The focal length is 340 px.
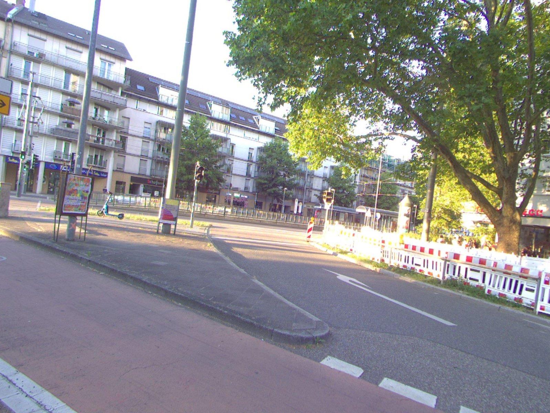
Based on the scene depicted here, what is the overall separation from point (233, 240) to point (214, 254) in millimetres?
5657

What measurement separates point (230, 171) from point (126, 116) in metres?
18.3

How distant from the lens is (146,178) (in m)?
53.2

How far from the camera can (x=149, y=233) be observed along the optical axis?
12255 mm

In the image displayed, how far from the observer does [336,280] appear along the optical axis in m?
8.68

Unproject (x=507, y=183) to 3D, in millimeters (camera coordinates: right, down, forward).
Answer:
(10453, -978, 14896)

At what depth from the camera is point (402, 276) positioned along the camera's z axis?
10829 mm

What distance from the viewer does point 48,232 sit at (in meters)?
8.99

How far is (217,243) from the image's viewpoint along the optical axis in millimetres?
13244

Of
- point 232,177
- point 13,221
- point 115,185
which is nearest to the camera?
point 13,221

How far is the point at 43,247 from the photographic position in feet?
24.2

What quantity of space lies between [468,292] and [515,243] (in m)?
8.35

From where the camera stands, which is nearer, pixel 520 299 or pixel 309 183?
pixel 520 299

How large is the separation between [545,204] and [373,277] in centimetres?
2126

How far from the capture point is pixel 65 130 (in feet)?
142

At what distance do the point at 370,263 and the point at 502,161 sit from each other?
29.5 feet

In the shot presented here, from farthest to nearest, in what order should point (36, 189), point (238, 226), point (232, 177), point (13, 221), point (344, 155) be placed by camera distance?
1. point (232, 177)
2. point (36, 189)
3. point (238, 226)
4. point (344, 155)
5. point (13, 221)

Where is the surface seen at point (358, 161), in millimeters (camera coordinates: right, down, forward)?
(5866, -3028, 23672)

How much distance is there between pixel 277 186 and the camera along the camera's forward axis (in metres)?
63.0

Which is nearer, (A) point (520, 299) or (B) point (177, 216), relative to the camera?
(A) point (520, 299)

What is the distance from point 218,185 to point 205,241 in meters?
42.0

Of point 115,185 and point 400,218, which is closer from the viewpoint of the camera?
point 400,218

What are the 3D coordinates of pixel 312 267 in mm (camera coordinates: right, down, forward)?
(1141, 1789, 10204)
